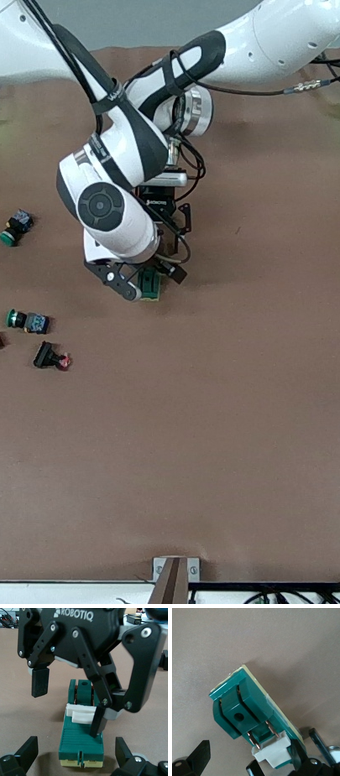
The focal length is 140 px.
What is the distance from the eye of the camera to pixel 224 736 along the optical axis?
0.587 feet

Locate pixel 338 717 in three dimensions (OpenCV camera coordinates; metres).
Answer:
(0.100, 0.031, 0.161)

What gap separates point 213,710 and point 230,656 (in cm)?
5.7

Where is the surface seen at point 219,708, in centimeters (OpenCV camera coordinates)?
(-3.2, 1.5, 12.0)

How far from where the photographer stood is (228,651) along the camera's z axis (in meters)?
0.14

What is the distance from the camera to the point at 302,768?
0.09 meters

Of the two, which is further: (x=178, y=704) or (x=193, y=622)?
(x=178, y=704)

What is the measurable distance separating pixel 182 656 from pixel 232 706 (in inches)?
3.27

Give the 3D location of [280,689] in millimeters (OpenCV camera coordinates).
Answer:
(27, -3, 151)

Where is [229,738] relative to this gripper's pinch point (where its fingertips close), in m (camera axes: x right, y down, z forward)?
(-0.028, 0.002, 0.016)

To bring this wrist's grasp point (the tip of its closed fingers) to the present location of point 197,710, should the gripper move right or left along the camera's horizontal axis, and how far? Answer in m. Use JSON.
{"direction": "left", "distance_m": 0.064}

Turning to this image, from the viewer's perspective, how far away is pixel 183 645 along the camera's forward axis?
0.458 ft

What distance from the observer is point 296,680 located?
0.15 metres

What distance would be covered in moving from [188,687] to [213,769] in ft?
0.43

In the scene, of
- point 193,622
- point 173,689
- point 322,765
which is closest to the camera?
point 322,765

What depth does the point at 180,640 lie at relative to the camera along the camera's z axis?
138 mm

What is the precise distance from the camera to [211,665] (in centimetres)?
14.5

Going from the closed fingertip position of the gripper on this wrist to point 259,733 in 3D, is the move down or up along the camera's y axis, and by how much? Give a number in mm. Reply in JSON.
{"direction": "up", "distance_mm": 18}

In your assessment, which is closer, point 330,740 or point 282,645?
point 282,645

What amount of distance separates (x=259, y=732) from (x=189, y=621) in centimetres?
12.9

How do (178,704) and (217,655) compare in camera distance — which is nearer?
(217,655)

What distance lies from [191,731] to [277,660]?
0.465 ft

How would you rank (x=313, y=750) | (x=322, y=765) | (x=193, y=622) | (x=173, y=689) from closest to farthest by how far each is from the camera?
(x=322, y=765) < (x=193, y=622) < (x=173, y=689) < (x=313, y=750)

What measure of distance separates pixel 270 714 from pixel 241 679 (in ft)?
0.13

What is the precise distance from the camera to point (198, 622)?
131 mm

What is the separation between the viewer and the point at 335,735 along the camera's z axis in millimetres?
171

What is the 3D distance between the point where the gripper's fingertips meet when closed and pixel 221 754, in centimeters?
5.7
